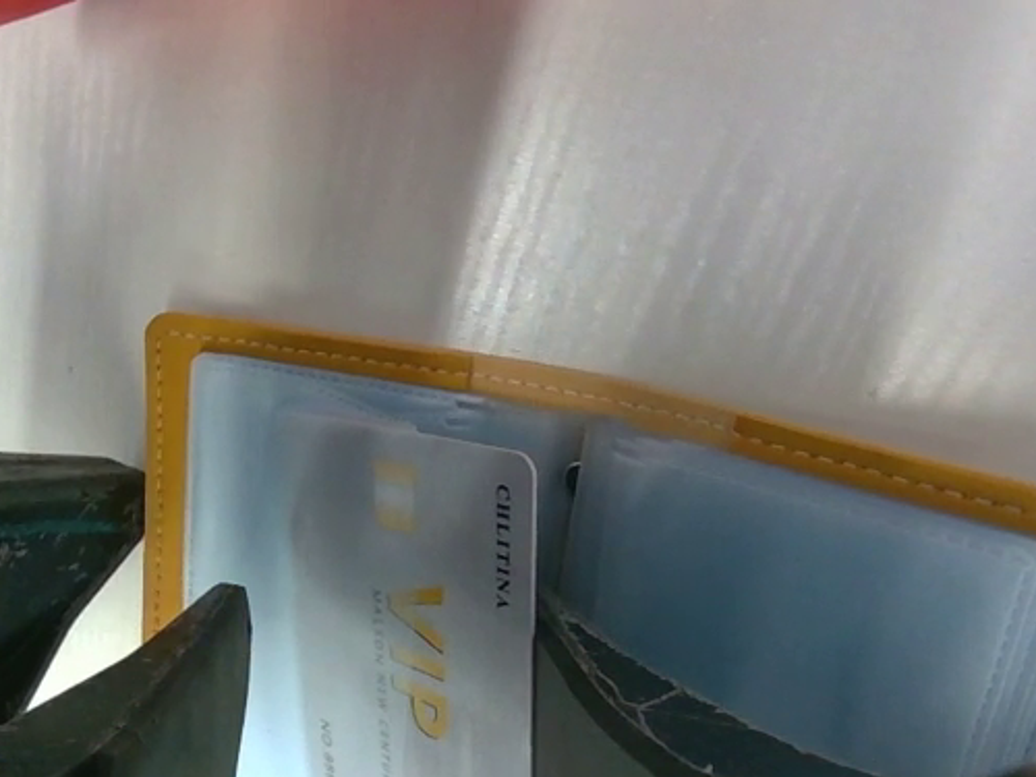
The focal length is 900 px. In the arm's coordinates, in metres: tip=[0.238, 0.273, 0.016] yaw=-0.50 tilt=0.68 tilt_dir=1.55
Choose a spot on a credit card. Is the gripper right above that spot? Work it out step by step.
Credit card: at (413, 529)
Spot straight below the gripper: (377, 601)
Gap right in the picture ≈ 0.008 m
Gap up in the picture ≈ 0.015 m
Picture right, in the arm's axes = (cos(yaw), sin(yaw)) = (cos(-0.50), sin(-0.50)) = (0.878, -0.479)
Picture up, in the arm's axes = (-sin(yaw), cos(yaw)) = (0.479, 0.878)
Move = gap right × picture right + gap up × picture up = 0.008 × (0.878, -0.479) + 0.015 × (0.479, 0.878) = (0.014, 0.009) m
Goal = tip + move = (0.238, 0.273) + (0.014, 0.009) = (0.252, 0.282) m
Distance to move = √(0.014² + 0.009²) = 0.017 m
Lined up (within 0.02 m)? 0.017 < 0.02, so yes
